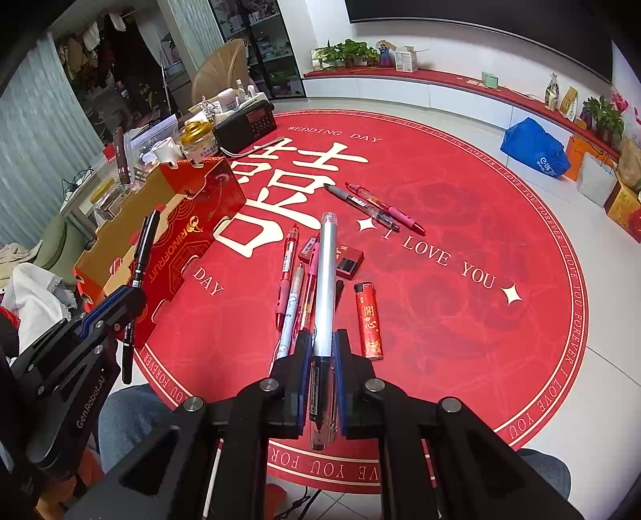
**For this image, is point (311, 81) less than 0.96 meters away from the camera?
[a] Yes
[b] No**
b

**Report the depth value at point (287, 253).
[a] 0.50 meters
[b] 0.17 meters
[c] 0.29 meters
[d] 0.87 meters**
c

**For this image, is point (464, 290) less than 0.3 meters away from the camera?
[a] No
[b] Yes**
b

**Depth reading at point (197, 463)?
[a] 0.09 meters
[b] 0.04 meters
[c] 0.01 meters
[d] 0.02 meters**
b

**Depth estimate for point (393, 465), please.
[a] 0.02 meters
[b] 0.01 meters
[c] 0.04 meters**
c

